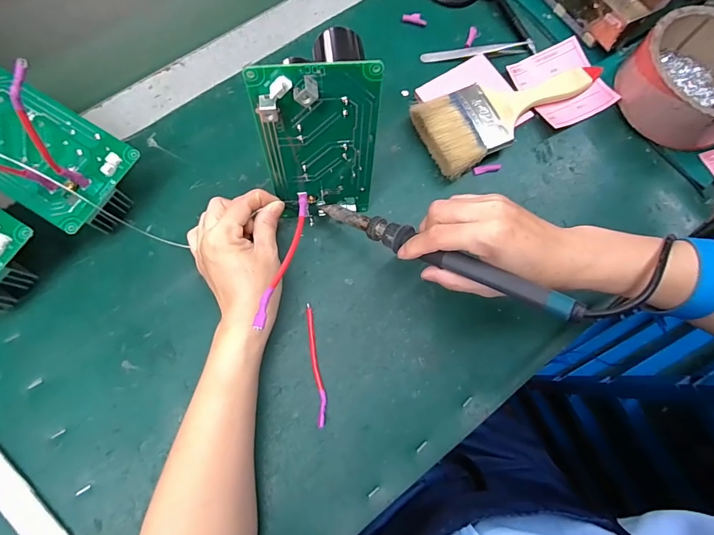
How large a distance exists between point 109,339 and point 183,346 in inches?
2.34

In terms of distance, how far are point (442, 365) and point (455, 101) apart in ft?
0.795

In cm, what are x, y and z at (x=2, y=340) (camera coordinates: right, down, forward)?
(-28.5, 5.9, 31.4)

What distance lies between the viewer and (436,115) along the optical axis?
0.357 metres

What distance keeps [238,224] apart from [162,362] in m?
0.132

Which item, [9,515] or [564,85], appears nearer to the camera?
[9,515]

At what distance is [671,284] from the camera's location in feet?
0.839

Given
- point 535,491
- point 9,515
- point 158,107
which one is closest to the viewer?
point 9,515

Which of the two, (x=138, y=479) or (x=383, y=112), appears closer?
(x=138, y=479)

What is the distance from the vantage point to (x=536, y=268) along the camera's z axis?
0.822 ft

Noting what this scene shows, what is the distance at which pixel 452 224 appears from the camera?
0.835ft

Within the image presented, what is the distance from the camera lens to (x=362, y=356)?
325mm

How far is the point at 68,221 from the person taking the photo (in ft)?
0.955

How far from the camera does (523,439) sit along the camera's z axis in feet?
1.559

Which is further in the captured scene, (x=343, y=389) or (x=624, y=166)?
(x=624, y=166)

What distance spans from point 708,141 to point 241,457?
0.508 meters

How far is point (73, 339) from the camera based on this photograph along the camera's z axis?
1.049 feet

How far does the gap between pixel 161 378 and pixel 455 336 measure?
243 mm

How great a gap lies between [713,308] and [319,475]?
0.291m

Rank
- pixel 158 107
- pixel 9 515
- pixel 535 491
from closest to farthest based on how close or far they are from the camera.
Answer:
pixel 9 515 → pixel 158 107 → pixel 535 491

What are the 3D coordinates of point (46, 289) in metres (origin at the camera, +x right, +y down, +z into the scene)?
(-0.261, 0.018, 0.328)

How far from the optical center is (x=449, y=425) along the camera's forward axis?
0.312 metres

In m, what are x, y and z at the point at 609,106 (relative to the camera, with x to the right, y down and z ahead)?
(0.253, -0.162, 0.392)
